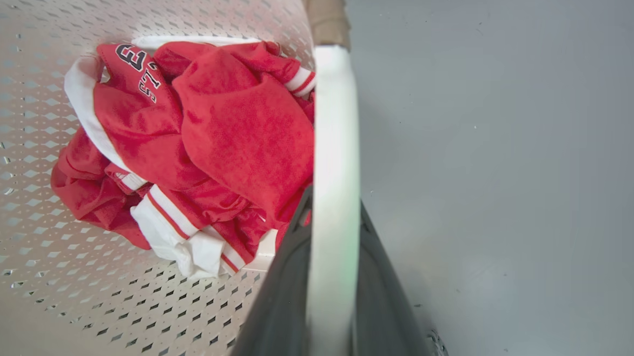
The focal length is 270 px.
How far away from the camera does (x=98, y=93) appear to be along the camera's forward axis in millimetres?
186

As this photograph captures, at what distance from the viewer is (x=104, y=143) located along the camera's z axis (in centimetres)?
18.1

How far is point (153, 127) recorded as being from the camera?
0.594 ft

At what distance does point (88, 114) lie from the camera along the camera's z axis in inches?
7.16

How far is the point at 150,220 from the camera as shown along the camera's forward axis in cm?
20.2

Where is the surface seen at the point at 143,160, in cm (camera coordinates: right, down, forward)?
(-11.6, -1.2, 18.1)

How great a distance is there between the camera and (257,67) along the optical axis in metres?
0.18

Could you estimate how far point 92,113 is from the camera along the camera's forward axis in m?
0.18

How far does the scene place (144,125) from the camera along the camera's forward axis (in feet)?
0.60

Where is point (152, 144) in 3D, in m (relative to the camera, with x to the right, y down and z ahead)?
(-0.111, -0.023, 0.182)

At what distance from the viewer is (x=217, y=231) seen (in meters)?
0.22
